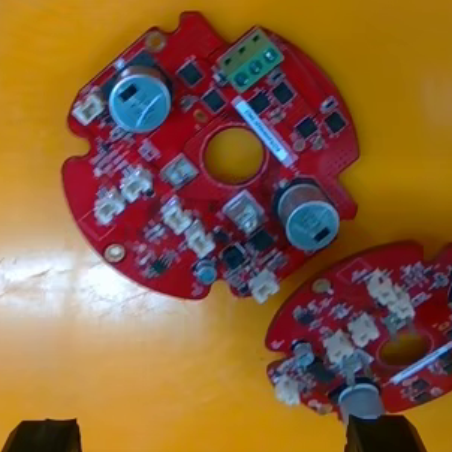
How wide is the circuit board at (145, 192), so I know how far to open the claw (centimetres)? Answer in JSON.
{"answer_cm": 9.4}
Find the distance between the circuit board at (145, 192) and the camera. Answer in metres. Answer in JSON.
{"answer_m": 0.184}
